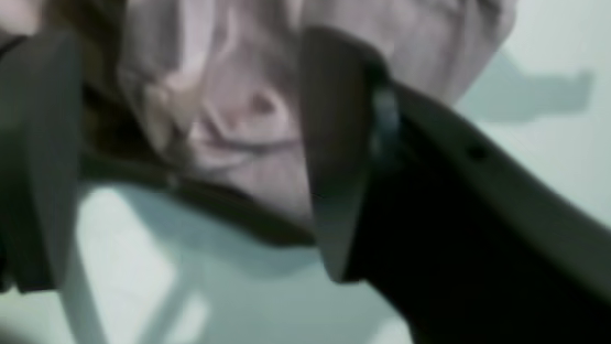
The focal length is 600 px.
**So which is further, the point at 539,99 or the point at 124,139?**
The point at 539,99 is more distant.

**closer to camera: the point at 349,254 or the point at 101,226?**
The point at 349,254, it seems.

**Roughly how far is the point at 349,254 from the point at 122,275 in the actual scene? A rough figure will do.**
I get 0.15 m.

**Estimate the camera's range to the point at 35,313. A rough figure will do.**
Its depth is about 0.23 m.

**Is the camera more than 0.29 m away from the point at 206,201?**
No

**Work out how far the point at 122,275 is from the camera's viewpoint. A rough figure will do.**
Roughly 0.23 m from the viewpoint.

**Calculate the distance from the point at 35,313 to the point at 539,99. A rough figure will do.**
About 0.21 m, straight-line.

